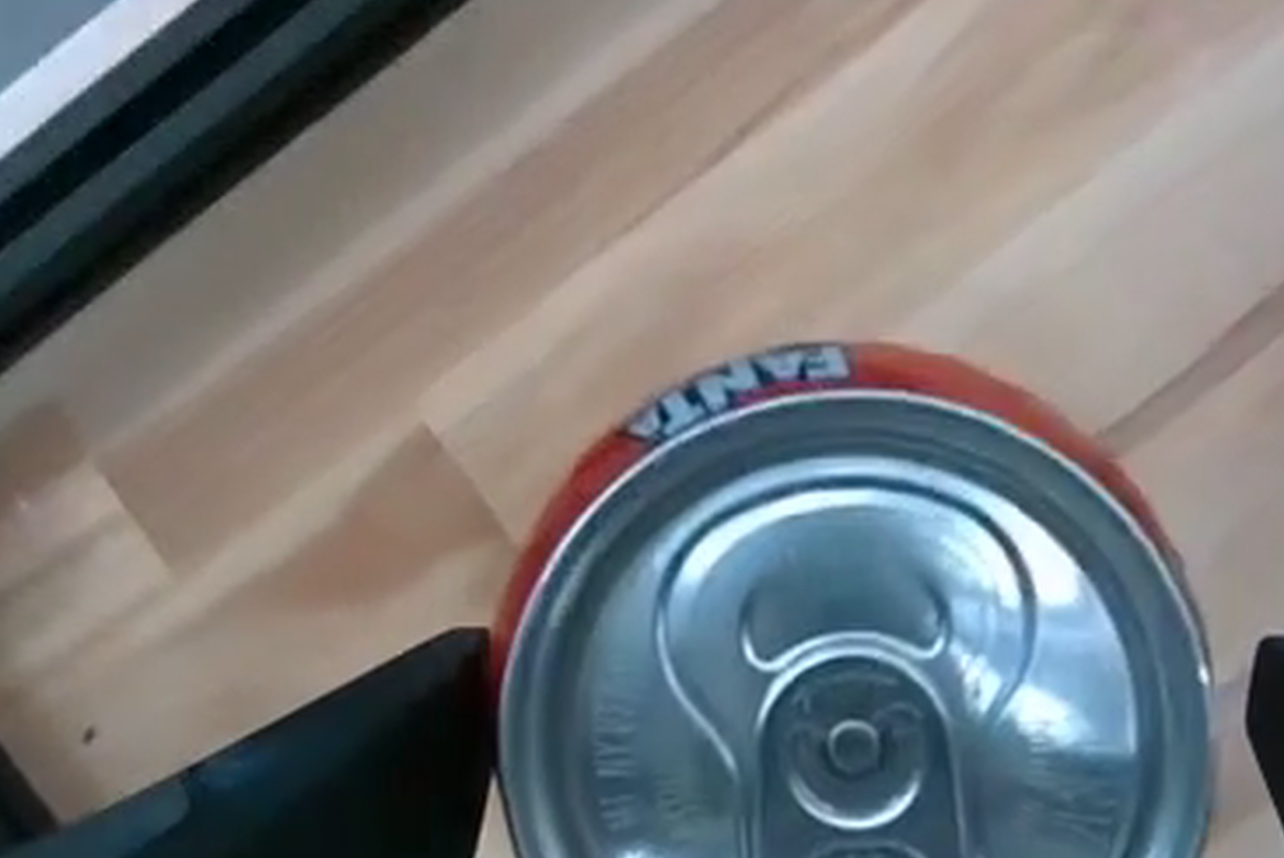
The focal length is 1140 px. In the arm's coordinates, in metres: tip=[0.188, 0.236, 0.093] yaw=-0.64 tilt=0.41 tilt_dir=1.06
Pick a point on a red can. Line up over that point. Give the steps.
Red can: at (851, 761)
Where the gripper would land: (880, 681)
Offset right in the picture ≈ -0.003 m
Offset up in the picture ≈ -0.002 m
Picture right, in the arm's axes = (cos(yaw), sin(yaw)) = (cos(-0.64), sin(-0.64)) = (0.802, -0.597)
Picture up, in the arm's axes = (-sin(yaw), cos(yaw)) = (0.597, 0.802)
Move = offset right × picture right + offset up × picture up = -0.003 × (0.802, -0.597) + (-0.002) × (0.597, 0.802) = (-0.004, 0.000) m
Goal = tip + move = (0.188, 0.236) + (-0.004, 0.000) = (0.184, 0.236) m
Distance to move = √((-0.004)² + 0.000²) = 0.004 m
Already lined up (within 0.02 m)? 0.004 < 0.02, so yes
